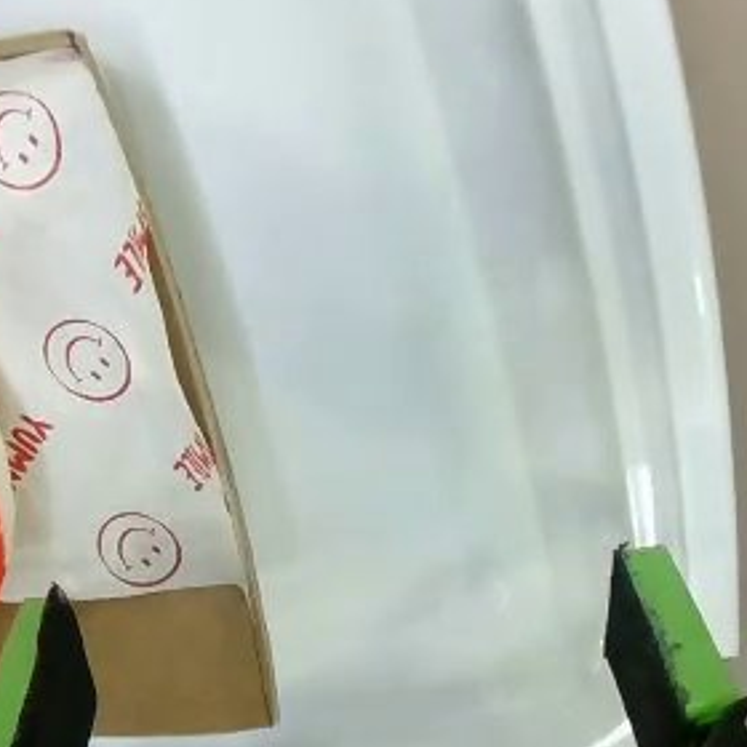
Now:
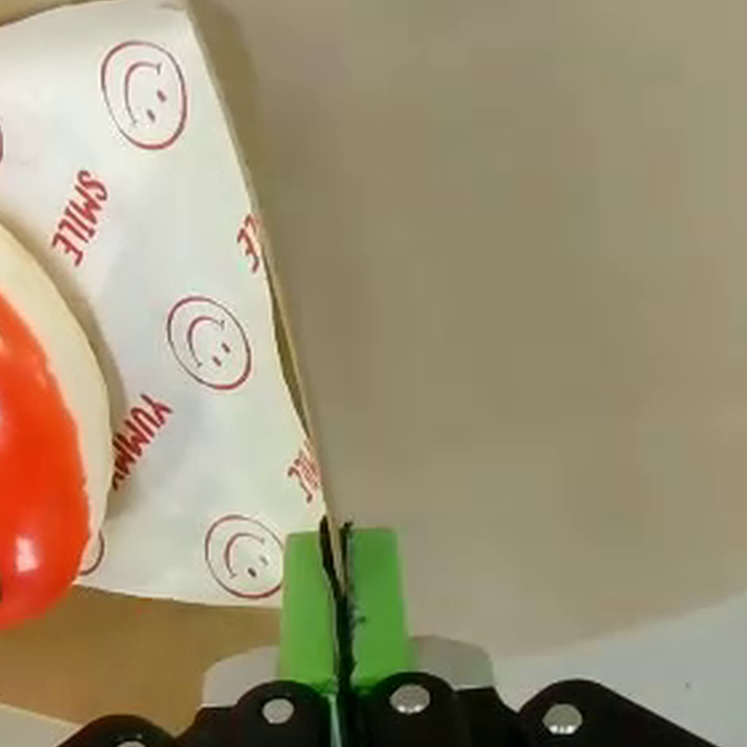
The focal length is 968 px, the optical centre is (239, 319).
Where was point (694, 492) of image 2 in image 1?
out of view
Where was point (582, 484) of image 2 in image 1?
out of view
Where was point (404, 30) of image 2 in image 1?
out of view
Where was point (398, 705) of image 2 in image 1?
on the gripper
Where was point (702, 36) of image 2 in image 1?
out of view
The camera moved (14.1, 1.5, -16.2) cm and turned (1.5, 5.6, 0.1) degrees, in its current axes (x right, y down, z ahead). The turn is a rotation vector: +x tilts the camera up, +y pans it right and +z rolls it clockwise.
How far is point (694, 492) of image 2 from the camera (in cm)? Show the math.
Same point in image 1: out of view, so can't triangulate
Depth by eye ~ 38.9 cm
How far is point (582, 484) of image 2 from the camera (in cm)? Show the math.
Same point in image 1: out of view, so can't triangulate
Depth by eye ~ 38.6 cm
